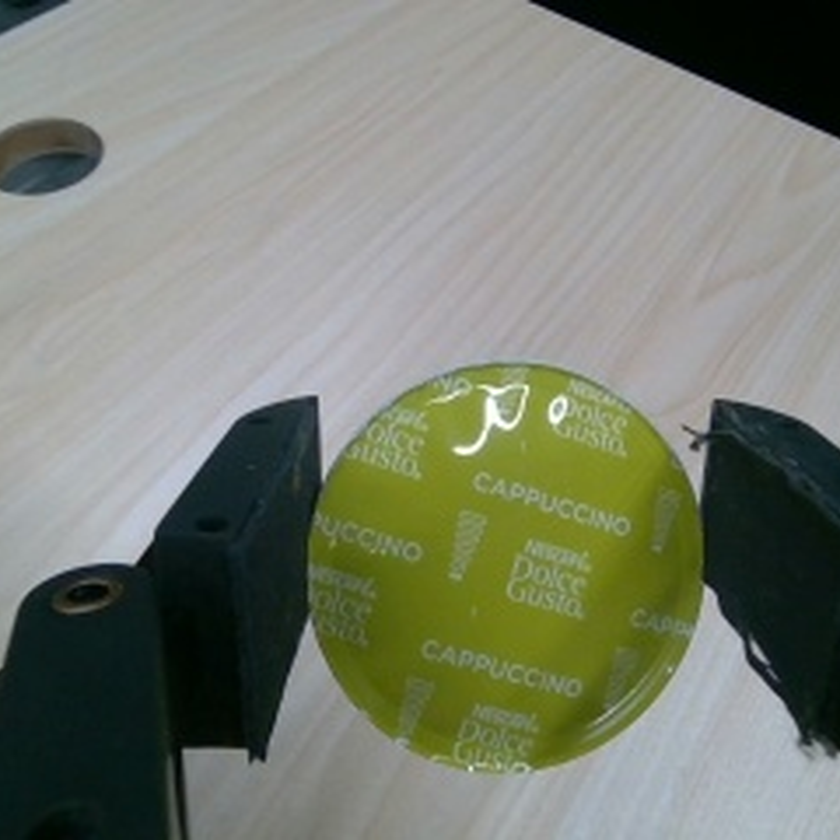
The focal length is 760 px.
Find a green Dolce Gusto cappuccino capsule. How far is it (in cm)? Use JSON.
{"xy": [505, 551], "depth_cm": 8.5}
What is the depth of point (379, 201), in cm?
31.9
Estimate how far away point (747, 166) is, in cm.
35.5
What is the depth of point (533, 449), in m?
0.086
